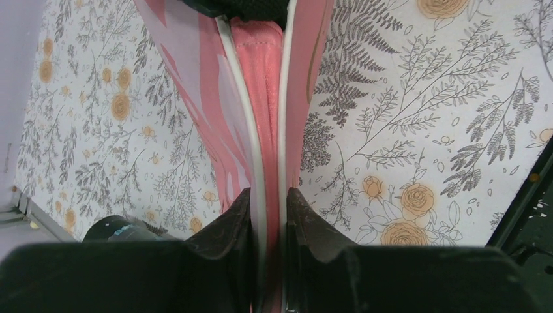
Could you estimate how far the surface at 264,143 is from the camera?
0.090 meters

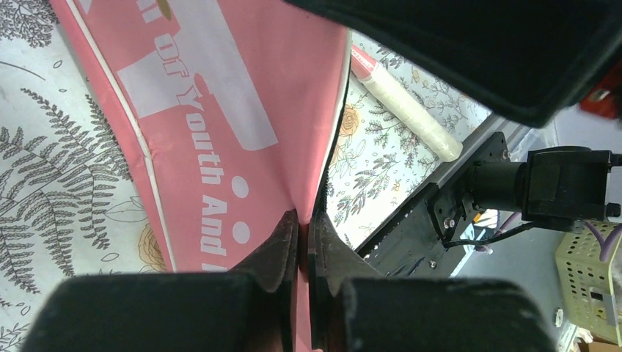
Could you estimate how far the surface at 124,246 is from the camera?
0.201 meters

